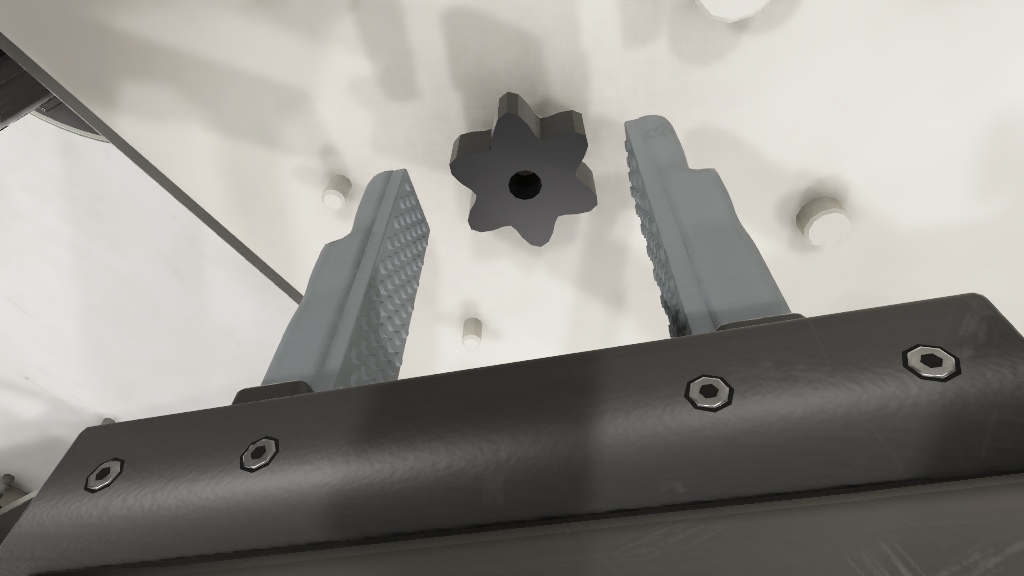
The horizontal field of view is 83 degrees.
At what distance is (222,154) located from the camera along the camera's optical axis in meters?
0.17

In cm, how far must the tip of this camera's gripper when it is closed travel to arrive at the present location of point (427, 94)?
3.8

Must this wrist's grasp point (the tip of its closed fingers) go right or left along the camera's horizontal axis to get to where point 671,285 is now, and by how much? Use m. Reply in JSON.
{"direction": "right", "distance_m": 0.024}

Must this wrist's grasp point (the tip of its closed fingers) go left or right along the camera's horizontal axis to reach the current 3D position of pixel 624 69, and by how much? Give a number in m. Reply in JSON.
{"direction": "right", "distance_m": 0.028}

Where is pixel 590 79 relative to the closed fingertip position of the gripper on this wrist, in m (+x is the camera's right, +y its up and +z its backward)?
(0.019, 0.028, -0.007)

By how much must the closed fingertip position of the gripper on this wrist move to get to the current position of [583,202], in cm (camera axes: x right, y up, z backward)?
(1.7, -0.6, -0.3)

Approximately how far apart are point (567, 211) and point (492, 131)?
29mm

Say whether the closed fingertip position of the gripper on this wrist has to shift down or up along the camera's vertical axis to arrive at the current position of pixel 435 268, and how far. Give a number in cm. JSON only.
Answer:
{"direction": "down", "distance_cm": 2.1}

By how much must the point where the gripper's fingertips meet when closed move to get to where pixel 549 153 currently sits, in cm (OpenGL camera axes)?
(0.7, 0.5, 0.6)

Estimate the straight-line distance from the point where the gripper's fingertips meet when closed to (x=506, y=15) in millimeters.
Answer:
41

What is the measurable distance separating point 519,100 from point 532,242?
0.04 m

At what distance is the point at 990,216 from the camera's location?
0.18 metres

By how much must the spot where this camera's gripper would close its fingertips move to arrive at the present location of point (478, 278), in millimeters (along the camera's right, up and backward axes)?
(-14, -25, -52)

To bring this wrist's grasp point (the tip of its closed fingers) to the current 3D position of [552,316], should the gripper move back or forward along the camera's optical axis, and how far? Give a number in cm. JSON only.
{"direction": "forward", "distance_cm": 6.3}

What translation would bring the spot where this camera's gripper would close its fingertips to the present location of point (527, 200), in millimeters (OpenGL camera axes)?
(2, -5, -3)

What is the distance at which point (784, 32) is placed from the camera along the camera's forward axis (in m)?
0.15

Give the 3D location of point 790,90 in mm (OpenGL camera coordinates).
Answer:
(76, 54, -159)

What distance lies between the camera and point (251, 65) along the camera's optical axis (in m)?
0.16

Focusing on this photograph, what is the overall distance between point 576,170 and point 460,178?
3.0 cm

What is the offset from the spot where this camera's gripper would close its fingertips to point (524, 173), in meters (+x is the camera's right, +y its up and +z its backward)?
(0.001, 0.004, -0.014)
